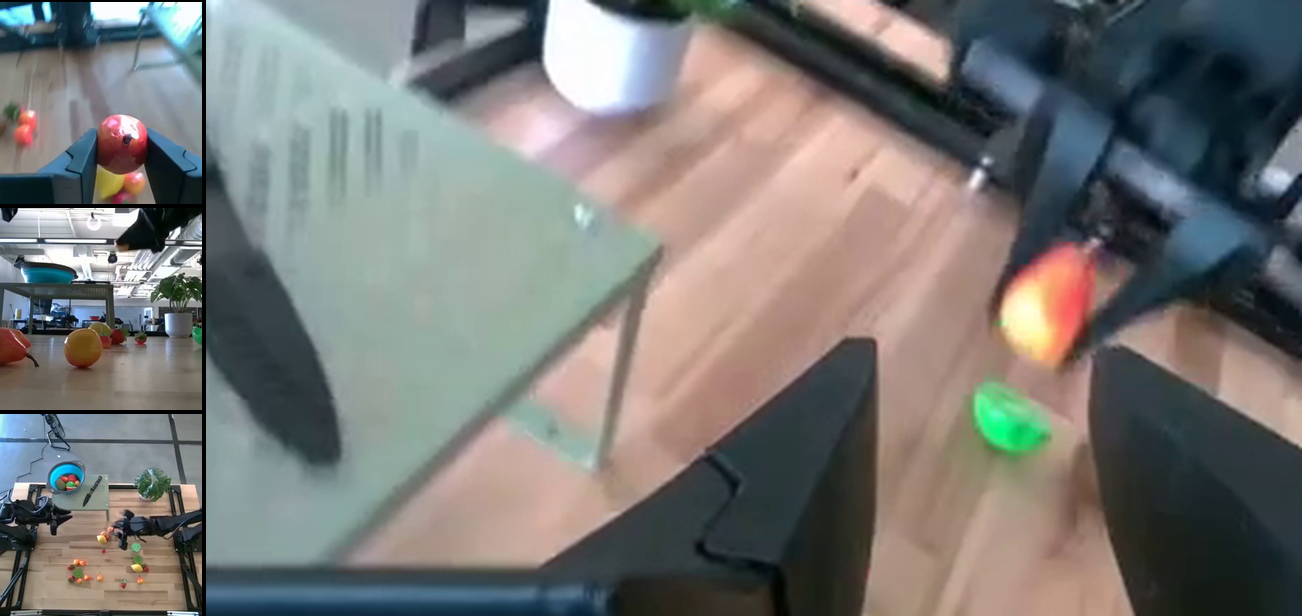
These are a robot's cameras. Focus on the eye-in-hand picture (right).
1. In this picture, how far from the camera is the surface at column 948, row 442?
Maybe 0.528 m.
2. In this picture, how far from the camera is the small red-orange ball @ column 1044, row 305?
Maybe 0.290 m.
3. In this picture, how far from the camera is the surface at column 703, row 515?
Maybe 0.068 m.
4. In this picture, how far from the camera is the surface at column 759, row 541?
Maybe 0.063 m.
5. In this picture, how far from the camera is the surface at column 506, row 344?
Maybe 0.308 m.
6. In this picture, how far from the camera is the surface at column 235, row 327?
Maybe 0.280 m.
